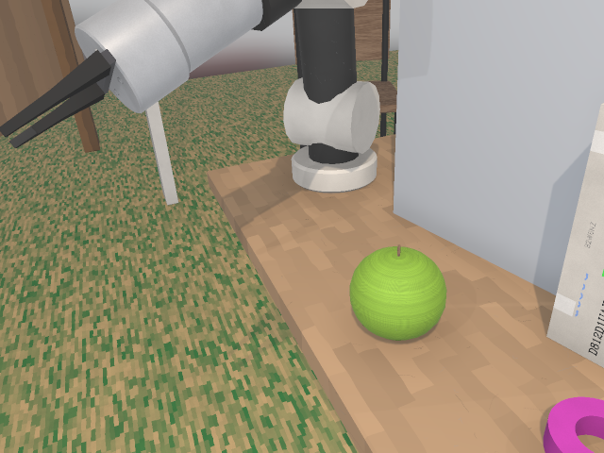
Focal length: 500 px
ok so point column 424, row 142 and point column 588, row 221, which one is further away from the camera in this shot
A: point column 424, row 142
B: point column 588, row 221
A
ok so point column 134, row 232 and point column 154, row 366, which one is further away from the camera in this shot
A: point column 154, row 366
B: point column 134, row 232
B
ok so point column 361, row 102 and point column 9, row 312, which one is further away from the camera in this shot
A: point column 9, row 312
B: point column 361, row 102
A
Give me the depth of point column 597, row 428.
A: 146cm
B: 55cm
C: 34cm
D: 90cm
C
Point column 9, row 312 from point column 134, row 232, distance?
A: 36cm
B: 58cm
B
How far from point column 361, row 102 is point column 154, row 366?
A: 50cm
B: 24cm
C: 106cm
C
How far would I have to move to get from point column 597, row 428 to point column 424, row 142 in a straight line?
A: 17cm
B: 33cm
B
